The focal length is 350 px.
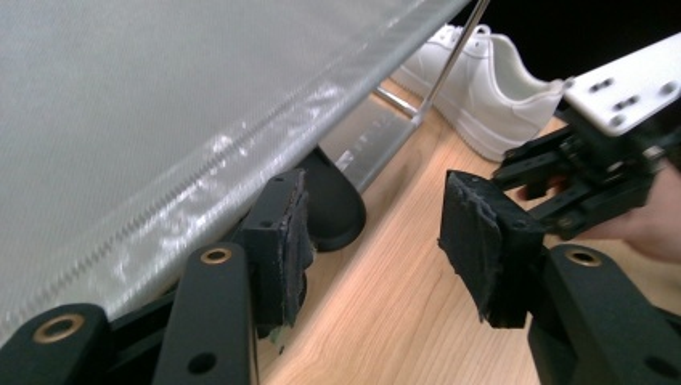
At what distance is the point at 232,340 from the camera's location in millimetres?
52

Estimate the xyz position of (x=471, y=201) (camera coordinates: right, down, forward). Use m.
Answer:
(0.033, 0.002, 0.088)

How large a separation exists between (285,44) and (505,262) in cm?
16.1

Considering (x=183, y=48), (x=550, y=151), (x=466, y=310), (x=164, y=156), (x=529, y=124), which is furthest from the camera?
(x=529, y=124)

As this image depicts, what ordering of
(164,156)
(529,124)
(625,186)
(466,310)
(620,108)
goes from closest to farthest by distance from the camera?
1. (164,156)
2. (620,108)
3. (625,186)
4. (466,310)
5. (529,124)

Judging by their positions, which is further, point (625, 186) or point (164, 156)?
point (625, 186)

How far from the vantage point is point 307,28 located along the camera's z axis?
0.197 m

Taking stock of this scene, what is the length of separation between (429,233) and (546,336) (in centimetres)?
30.4

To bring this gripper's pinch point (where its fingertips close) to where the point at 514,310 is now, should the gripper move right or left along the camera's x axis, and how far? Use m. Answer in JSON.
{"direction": "right", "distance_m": 0.029}

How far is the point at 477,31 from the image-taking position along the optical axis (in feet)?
1.272

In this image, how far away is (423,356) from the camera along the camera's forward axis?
0.987ft

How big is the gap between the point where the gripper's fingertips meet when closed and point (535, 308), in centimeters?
5.4

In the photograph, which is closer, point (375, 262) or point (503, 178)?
point (503, 178)

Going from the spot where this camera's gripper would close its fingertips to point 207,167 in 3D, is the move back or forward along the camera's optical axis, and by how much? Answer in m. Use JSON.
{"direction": "forward", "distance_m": 0.024}

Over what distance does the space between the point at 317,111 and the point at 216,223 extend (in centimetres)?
6.9

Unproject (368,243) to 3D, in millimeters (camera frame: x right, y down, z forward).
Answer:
(28, 50, 348)

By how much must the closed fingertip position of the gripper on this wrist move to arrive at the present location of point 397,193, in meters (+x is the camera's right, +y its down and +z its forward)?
(0.053, -0.001, 0.275)

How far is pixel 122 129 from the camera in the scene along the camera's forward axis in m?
0.143

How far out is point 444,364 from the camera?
30.1cm

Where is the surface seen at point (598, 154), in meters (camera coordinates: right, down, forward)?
(0.164, -0.024, 0.221)

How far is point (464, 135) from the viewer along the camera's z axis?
1.452 ft

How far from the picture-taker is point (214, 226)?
0.120 m

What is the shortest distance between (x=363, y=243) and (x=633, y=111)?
0.752 feet

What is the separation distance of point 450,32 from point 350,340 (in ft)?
1.181

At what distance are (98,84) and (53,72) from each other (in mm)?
19

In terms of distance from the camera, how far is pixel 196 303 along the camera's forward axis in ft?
0.193

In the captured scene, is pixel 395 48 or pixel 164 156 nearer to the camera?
pixel 164 156
